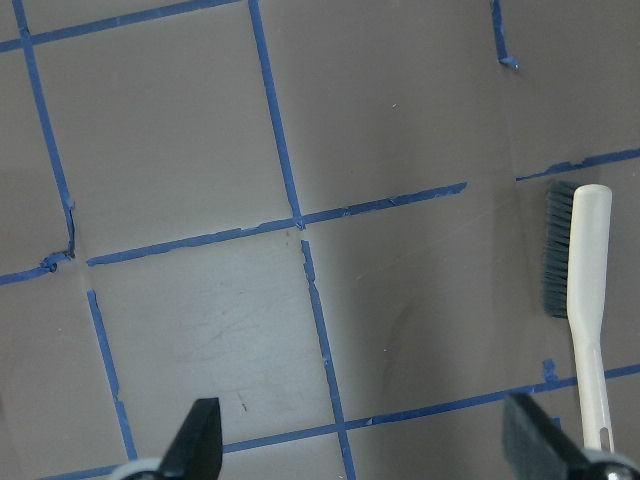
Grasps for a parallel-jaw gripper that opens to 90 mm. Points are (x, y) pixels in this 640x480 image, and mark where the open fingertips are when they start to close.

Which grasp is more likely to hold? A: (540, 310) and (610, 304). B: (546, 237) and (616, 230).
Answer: A

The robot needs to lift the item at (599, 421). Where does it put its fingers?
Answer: [[536, 312], [610, 317]]

